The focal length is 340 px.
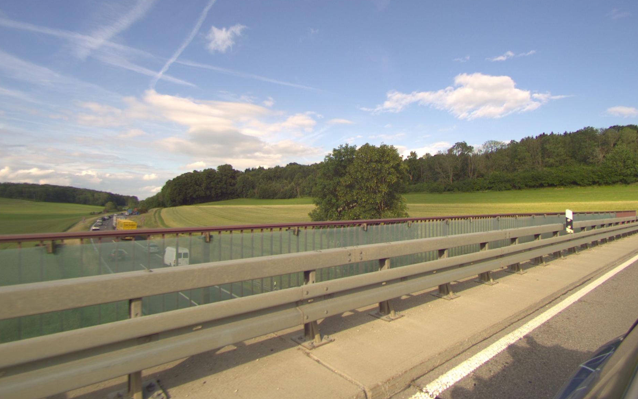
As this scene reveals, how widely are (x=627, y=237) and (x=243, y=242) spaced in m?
56.4

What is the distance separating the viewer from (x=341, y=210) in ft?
117

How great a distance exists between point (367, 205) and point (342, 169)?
563cm

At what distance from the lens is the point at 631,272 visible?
7188 mm

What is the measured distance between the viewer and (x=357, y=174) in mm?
32750

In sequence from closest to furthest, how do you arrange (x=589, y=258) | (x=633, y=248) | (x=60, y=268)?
1. (x=589, y=258)
2. (x=633, y=248)
3. (x=60, y=268)

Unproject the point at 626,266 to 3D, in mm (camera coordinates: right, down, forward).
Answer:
(6907, 1448, 7660)

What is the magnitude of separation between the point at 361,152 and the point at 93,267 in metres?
30.1

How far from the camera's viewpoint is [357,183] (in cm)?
3936

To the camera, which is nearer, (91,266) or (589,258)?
(589,258)

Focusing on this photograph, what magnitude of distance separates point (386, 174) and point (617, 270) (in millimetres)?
25839

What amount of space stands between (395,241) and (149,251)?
57.2 m

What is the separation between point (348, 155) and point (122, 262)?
33.4 m

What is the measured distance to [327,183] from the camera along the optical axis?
34015 millimetres

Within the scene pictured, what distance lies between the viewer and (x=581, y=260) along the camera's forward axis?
26.0 ft

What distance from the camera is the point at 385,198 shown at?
33.9 m

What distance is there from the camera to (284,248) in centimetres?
5523

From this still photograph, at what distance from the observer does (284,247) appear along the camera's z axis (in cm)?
5597

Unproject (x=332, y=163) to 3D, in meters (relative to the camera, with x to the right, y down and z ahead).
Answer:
(1.37, -3.52, 34.57)

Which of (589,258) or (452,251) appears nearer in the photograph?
(452,251)

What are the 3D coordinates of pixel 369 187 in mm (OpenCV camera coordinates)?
(4825, -1136, 32254)

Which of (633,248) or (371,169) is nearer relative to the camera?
(633,248)

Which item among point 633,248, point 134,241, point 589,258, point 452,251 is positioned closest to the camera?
point 452,251
